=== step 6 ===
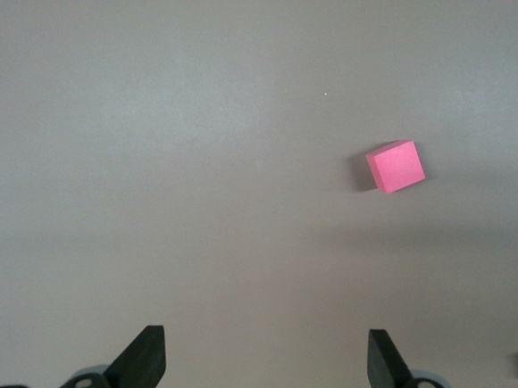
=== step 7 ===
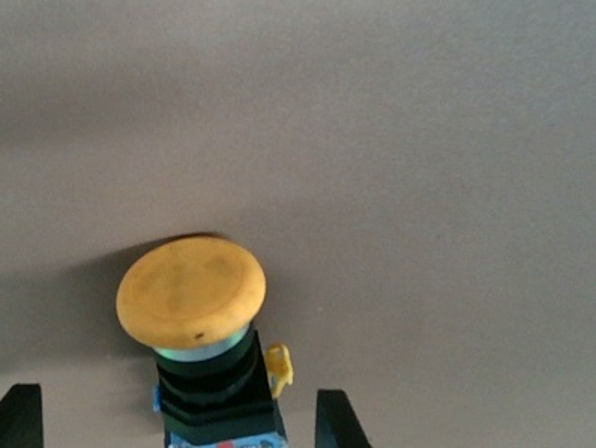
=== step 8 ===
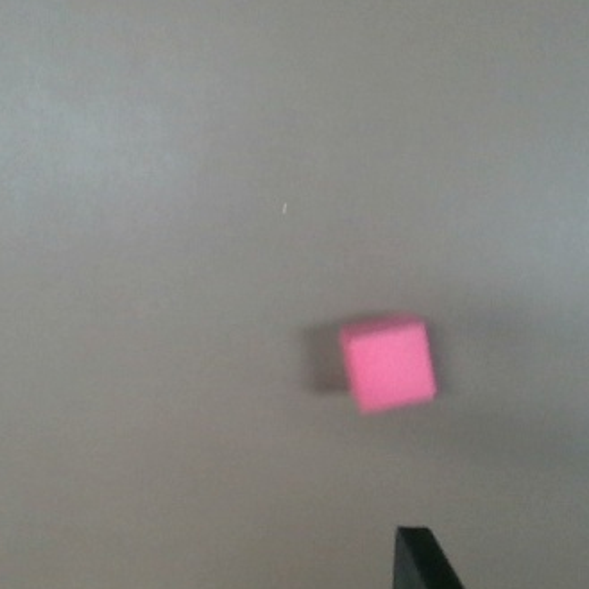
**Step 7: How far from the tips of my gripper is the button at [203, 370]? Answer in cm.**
2.8

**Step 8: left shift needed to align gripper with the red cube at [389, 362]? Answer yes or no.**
no

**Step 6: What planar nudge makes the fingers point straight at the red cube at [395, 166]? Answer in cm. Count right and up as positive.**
16.2, 10.7

